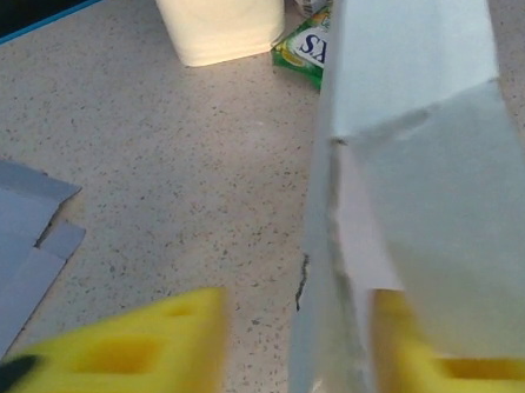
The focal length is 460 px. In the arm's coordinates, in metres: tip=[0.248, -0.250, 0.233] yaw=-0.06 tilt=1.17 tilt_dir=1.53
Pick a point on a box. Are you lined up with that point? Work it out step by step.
Box: pixel (422, 99)
Spot straight below the gripper: below the image
Gap right in the image ≈ 0.022 m
Gap up in the image ≈ 0.020 m
Image right, in the arm's axes = (cos(yaw), sin(yaw)) = (cos(-0.06), sin(-0.06)) = (0.998, -0.060)
Image up, in the arm's axes = (-sin(yaw), cos(yaw)) = (0.060, 0.998)
Move = gap right × image right + gap up × image up = 0.022 × (0.998, -0.060) + 0.020 × (0.060, 0.998) = (0.023, 0.019) m
Target = tip + move = (0.248, -0.250) + (0.023, 0.019) = (0.271, -0.231) m
Length of the move = √(0.023² + 0.019²) = 0.030 m
Lined up (within 0.02 m)? 0.030 ≥ 0.02, so no
